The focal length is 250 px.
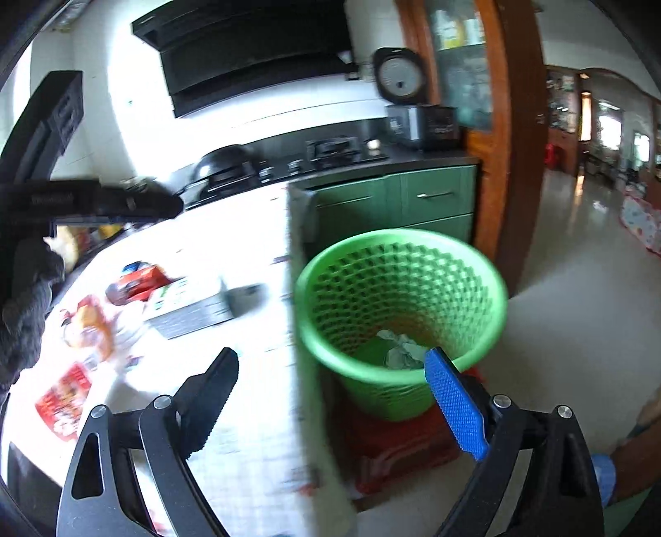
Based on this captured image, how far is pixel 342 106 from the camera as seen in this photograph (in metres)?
1.050

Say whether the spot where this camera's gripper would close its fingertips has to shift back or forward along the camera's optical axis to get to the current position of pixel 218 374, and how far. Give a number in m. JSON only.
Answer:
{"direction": "back", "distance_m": 0.038}

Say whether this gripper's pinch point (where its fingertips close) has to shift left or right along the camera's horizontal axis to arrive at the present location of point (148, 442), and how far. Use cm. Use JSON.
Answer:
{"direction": "left", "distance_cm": 5.2}

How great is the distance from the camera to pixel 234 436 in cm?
17.4

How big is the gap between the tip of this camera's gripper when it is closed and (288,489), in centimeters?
11.8

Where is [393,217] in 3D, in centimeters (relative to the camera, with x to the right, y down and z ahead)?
(23.2, -23.2, 88.6)

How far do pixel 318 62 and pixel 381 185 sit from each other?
714 mm

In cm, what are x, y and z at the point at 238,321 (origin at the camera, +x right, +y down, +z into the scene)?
(-10.7, 4.7, 28.4)

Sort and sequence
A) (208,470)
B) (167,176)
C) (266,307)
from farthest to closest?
(167,176), (266,307), (208,470)

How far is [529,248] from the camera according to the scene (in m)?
0.957

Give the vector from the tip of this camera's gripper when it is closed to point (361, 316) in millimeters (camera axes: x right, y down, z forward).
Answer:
(59, 29, 347)

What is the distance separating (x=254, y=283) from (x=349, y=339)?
0.220m

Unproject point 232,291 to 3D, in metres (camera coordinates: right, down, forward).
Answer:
(-0.133, 0.013, 0.332)

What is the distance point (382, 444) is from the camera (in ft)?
1.257

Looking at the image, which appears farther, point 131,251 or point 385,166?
point 385,166

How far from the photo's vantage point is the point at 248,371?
226 mm

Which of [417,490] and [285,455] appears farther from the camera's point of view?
[417,490]

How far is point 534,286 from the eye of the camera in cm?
119.1

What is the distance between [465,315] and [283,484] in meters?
0.341

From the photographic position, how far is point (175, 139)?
0.971 m

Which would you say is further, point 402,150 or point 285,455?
point 402,150

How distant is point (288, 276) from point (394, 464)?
0.489 m

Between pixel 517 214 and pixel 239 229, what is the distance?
103.4 centimetres

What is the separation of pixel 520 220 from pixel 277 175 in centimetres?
101.3

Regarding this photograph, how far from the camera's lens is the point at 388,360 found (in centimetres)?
45.0

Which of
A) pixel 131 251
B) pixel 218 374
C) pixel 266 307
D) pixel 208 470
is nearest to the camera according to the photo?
pixel 218 374

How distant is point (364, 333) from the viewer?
0.499m
